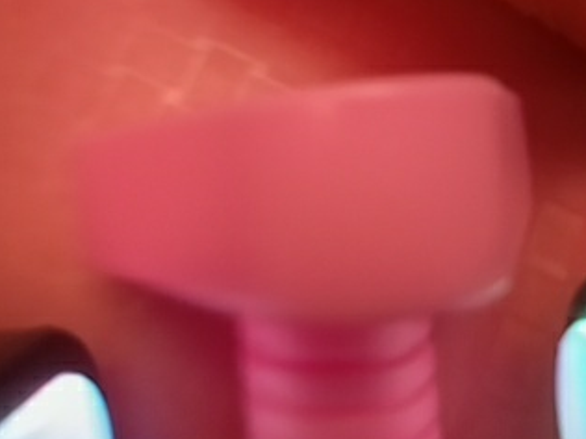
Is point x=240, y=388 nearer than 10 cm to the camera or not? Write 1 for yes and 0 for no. 1
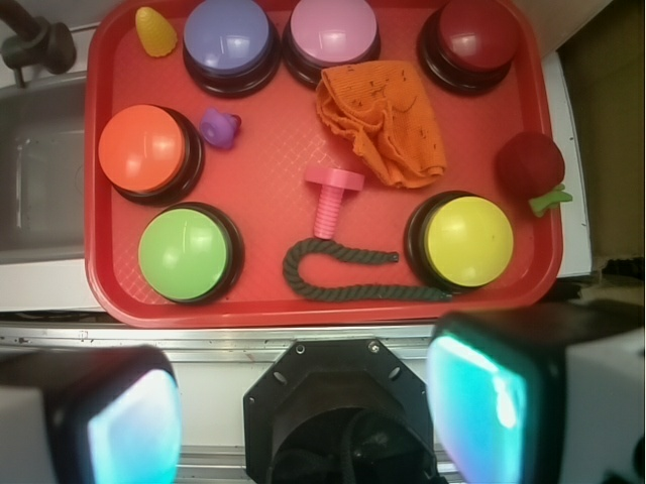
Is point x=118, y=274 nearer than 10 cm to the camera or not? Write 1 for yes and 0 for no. 0
